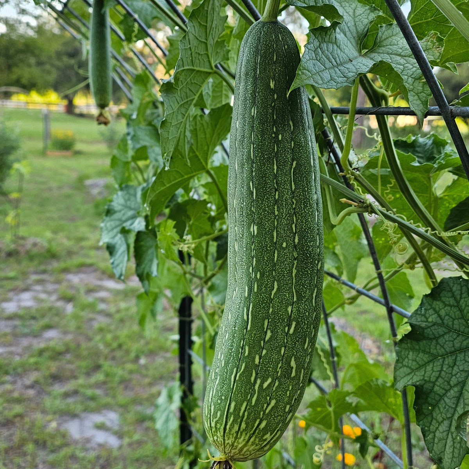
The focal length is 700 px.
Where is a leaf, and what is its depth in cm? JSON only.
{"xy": [197, 156], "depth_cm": 72.3}
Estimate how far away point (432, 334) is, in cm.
54.4
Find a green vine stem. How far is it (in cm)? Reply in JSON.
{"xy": [373, 190], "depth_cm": 57.3}
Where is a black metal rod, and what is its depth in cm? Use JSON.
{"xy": [185, 365], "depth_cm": 117.1}
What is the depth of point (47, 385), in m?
1.617
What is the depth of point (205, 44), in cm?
60.1
